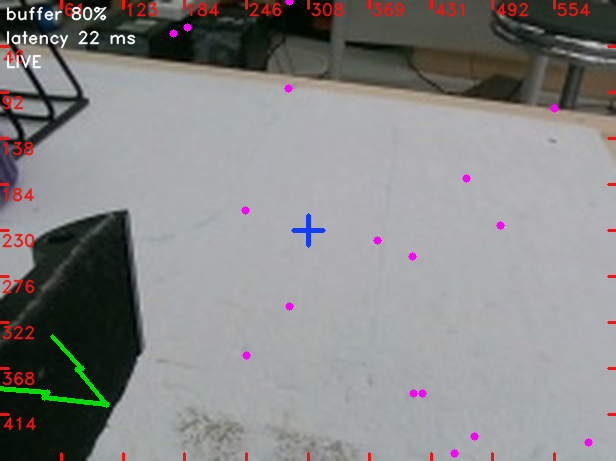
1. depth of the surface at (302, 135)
364 millimetres
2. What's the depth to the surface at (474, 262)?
265 millimetres
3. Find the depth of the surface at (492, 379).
208 millimetres
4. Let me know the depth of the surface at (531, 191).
323 millimetres
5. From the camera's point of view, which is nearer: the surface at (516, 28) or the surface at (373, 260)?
the surface at (373, 260)
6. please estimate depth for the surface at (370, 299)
240 millimetres
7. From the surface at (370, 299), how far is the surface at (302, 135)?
149 millimetres
